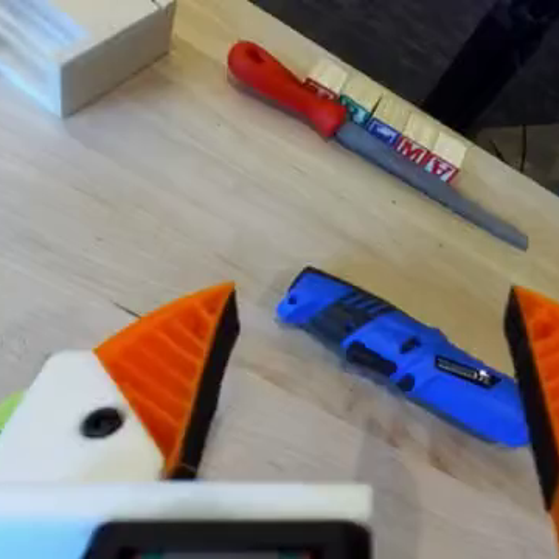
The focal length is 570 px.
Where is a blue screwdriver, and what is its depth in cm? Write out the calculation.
Pixel: (407, 361)
Edge pixels: (394, 389), (429, 326)
Size in pixels = √((429 - 394)² + (389 - 326)²) = 72 px
True size ≈ 4.9 cm
Depth = focal length · true size / size in pixels = 570 · 4.9 / 72 = 38.8 cm
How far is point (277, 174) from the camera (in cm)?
44.6
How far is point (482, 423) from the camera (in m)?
0.385
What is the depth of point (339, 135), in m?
0.480
